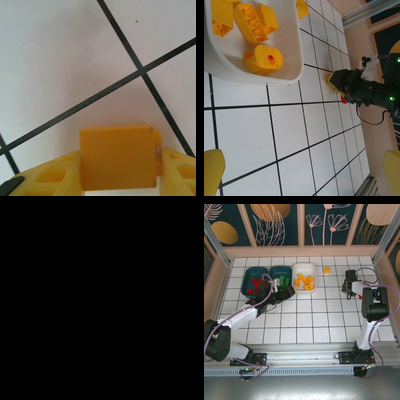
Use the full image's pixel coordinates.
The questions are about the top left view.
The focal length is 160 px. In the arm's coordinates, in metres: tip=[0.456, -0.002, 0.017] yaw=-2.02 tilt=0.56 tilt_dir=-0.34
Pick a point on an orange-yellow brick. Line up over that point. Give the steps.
Orange-yellow brick: pixel (118, 157)
Where the gripper would land: (120, 159)
Error right in the picture: about -0.001 m
Error up in the picture: about 0.004 m
Picture right, in the arm's axes = (cos(yaw), sin(yaw)) = (cos(-2.02), sin(-2.02)) = (-0.434, -0.901)
Picture up, in the arm's axes = (-sin(yaw), cos(yaw)) = (0.901, -0.434)
Move = error right * picture right + error up * picture up = -0.001 * (-0.434, -0.901) + 0.004 * (0.901, -0.434) = (0.004, -0.001) m
Goal = tip + move = (0.456, -0.002) + (0.004, -0.001) = (0.460, -0.003) m
Distance to move = sqrt(0.004^2 + (-0.001)^2) = 0.004 m
Lined up to begin with (within 0.02 m)? 0.004 < 0.02, so yes
